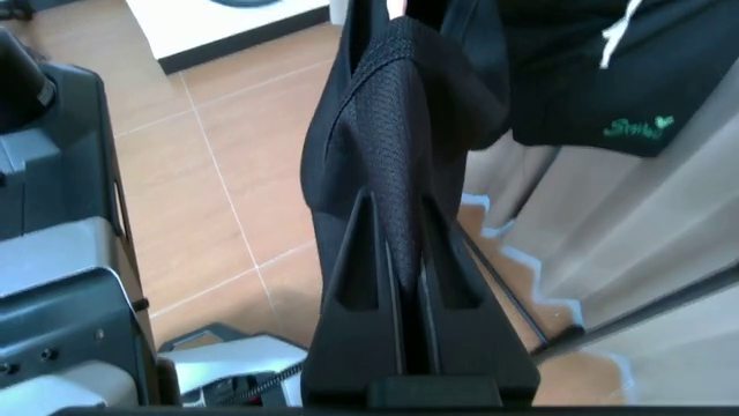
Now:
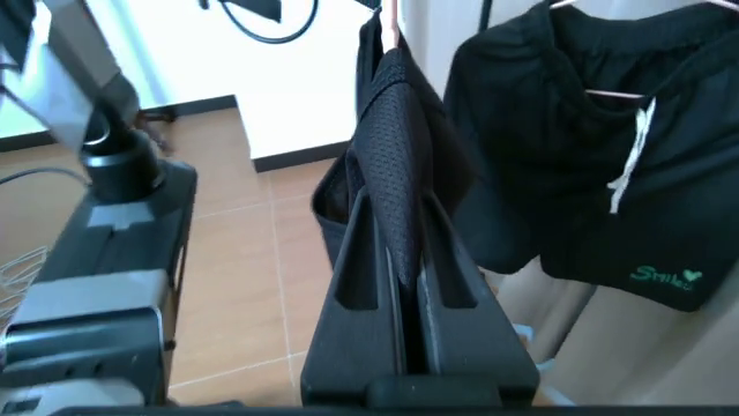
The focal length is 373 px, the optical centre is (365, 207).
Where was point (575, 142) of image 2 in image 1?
out of view
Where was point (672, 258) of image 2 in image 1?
[646, 106]
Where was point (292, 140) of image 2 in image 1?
[200, 28]
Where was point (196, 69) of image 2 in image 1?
out of view
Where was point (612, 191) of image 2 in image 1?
[605, 40]
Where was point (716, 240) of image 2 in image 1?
[695, 83]
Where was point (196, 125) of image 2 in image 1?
[66, 22]
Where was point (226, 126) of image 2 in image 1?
[109, 21]
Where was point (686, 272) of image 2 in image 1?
[658, 119]
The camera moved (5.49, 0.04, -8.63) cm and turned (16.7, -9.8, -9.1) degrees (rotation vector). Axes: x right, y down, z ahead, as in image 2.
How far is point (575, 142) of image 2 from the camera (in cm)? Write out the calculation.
Match in image 1: out of view, so can't triangulate
Estimated depth ≈ 53.1 cm
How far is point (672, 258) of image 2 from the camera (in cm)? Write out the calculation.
Match in image 1: (646, 106)
Lens distortion: too large to triangulate
Estimated depth ≈ 61.0 cm
